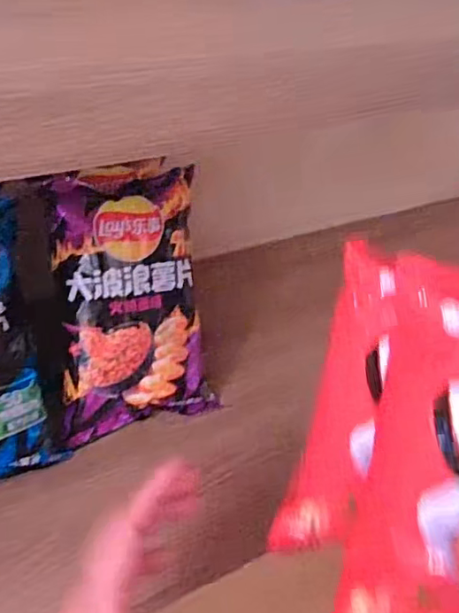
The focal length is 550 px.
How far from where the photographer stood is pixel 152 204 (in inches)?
16.83

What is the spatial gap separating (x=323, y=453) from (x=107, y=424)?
0.633 feet

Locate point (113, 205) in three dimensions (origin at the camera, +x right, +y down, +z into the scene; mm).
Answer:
(-90, -80, 413)

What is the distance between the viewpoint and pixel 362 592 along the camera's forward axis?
11.19 inches

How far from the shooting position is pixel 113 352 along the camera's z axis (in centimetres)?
41.9

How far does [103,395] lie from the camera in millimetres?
425

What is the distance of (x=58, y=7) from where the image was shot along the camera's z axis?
0.47m

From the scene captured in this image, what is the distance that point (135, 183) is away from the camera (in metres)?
0.43

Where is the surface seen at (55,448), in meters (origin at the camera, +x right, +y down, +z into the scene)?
(-0.132, 0.103, 0.429)

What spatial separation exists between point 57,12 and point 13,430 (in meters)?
0.36

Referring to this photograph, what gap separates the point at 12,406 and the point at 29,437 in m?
0.03

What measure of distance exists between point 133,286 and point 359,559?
233 mm

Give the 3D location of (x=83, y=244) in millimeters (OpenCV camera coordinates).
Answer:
(-110, -49, 405)

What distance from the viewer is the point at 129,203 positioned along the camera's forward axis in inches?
16.51

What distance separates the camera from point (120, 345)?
0.42m

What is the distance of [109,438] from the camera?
1.489 ft
